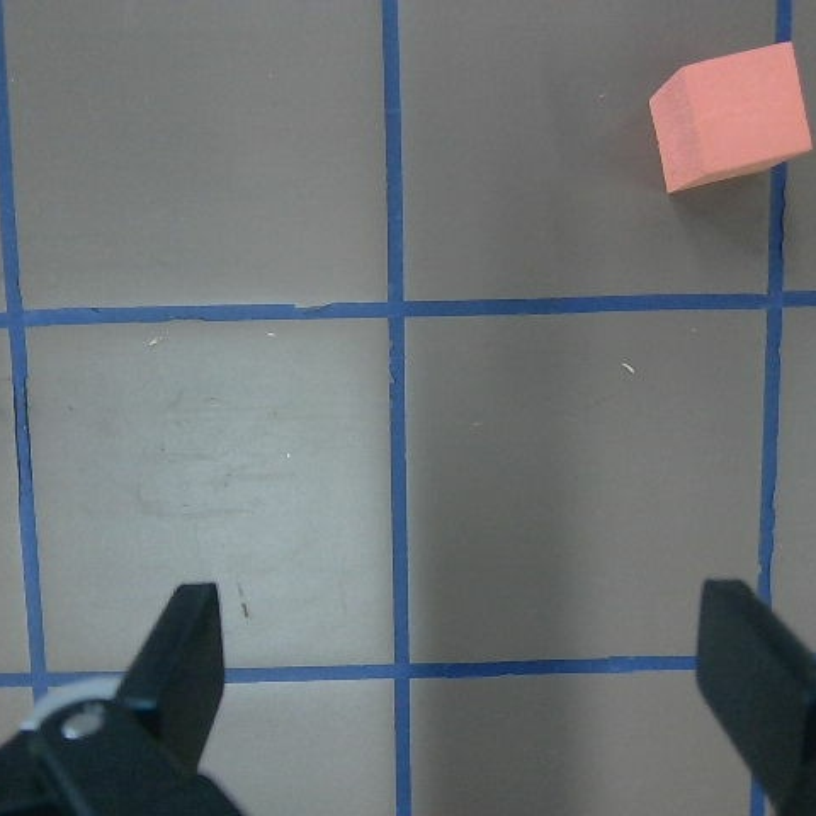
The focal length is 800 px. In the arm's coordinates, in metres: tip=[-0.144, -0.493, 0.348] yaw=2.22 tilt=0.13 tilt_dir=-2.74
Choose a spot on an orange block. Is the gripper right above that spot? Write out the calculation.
Orange block: pixel (730, 118)
Where the gripper would land: (415, 421)
Error right in the picture ≈ 0.172 m
Error up in the picture ≈ 0.169 m
Picture right, in the arm's axes = (cos(yaw), sin(yaw)) = (cos(2.22), sin(2.22)) = (-0.605, 0.797)
Picture up, in the arm's axes = (-sin(yaw), cos(yaw)) = (-0.797, -0.605)
Move = error right × picture right + error up × picture up = 0.172 × (-0.605, 0.797) + 0.169 × (-0.797, -0.605) = (-0.239, 0.035) m
Target = tip + move = (-0.144, -0.493) + (-0.239, 0.035) = (-0.383, -0.458) m
Length of the move = √((-0.239)² + 0.035²) = 0.242 m
Lined up (within 0.02 m)? 0.242 ≥ 0.02, so no
